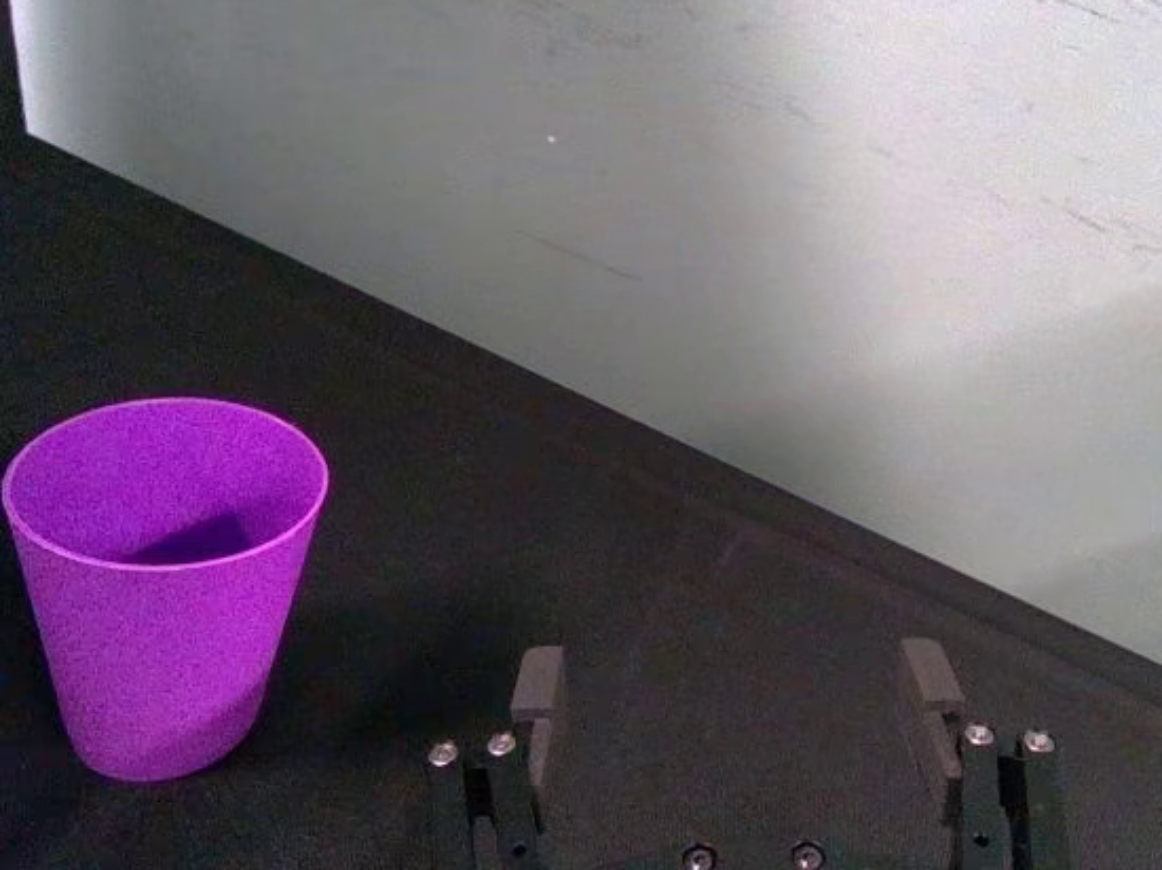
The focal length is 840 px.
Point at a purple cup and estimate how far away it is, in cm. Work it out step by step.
Pixel: (161, 512)
Edges: (141, 401), (236, 743)
Size in the image = sqrt((236 - 141)^2 + (743 - 401)^2) = 355 px
Real size ≈ 9.9 cm
Depth = focal length * real size / size in the image = 840 * 9.9 / 355 = 23.4 cm
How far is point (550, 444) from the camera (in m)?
0.398
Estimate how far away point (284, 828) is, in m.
0.218
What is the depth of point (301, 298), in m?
0.434
